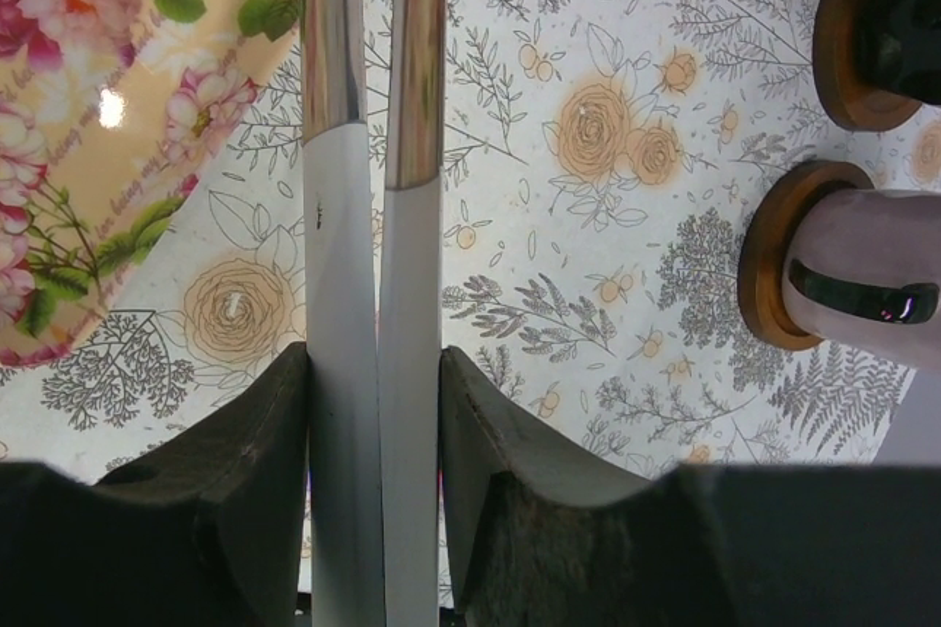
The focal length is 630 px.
The TCP must translate sideways to align with the floral tray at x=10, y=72, by 10.5cm to the left.
Measured from the camera, the floral tray is 17.8cm away.
